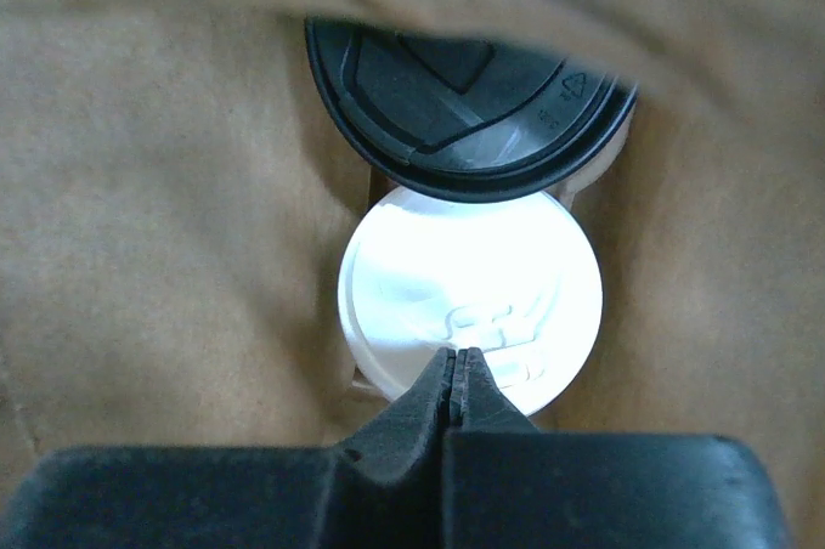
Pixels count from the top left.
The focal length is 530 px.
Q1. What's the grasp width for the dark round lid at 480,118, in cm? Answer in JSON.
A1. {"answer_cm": 4.3}

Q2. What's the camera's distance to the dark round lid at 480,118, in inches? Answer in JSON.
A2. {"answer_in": 5.8}

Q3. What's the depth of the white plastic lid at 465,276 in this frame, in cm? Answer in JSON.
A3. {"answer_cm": 17.5}

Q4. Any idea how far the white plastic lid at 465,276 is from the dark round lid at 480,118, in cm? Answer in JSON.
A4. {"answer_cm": 5.2}

